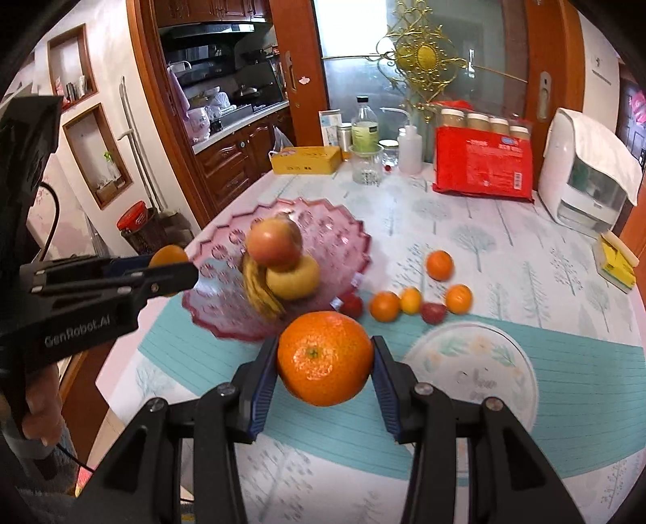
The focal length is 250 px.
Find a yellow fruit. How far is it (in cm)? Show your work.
Location: (292, 284)
Edge pixels: (269, 288), (319, 271)
Size in pixels = sqrt((319 - 269)**2 + (288 - 271)**2) = 53 px
Actual size ~ 6.9 cm
Depth = focal length * actual size / size in pixels = 250 * 6.9 / 53 = 32.5 cm
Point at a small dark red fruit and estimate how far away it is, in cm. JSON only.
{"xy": [434, 313], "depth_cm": 28.5}
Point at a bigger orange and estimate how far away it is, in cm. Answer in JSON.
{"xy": [326, 355], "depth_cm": 10.3}
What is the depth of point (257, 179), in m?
1.673
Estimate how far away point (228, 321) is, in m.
0.294
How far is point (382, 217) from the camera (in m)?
0.465
